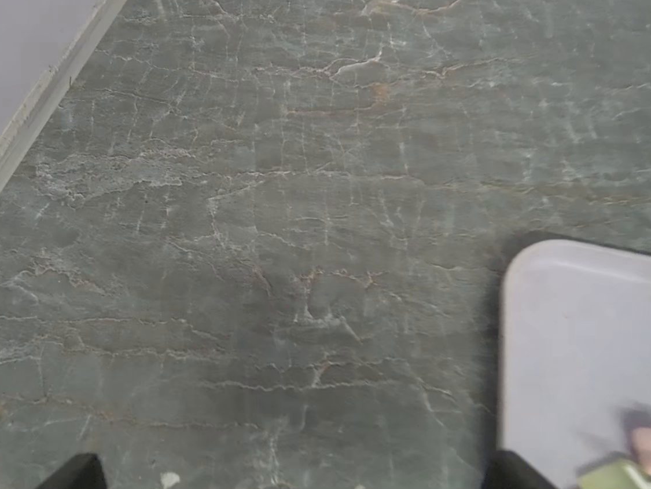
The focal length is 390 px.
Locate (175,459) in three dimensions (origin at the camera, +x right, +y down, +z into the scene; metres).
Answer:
(-0.071, 0.094, 0.174)

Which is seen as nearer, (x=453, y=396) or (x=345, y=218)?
(x=453, y=396)

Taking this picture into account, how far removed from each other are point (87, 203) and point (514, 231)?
257mm

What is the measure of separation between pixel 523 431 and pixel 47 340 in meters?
0.242

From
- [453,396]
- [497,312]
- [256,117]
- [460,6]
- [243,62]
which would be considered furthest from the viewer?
[460,6]

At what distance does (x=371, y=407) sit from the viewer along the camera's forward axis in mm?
191

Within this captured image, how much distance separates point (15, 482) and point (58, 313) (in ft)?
0.252

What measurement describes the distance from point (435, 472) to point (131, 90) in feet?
0.957

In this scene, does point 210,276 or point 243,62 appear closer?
point 210,276

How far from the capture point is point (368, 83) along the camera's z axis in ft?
0.939

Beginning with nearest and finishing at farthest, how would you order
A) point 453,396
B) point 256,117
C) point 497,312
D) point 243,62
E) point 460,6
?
point 453,396 → point 497,312 → point 256,117 → point 243,62 → point 460,6

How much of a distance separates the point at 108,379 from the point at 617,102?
1.180 ft

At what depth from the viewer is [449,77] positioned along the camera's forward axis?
11.55 inches

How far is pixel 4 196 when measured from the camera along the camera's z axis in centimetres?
22.7

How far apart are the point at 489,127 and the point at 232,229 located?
0.181 m

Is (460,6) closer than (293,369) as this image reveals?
No

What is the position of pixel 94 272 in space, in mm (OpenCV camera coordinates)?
(-134, 15, 211)

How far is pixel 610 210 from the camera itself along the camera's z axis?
25.1 centimetres

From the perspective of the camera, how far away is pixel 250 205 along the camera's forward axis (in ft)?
0.776

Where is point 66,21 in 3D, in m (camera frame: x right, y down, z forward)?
(-0.229, -0.184, 0.326)

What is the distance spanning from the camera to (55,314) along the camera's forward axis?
0.652 feet

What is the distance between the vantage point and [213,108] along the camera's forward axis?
0.268m

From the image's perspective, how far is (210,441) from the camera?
0.178 m
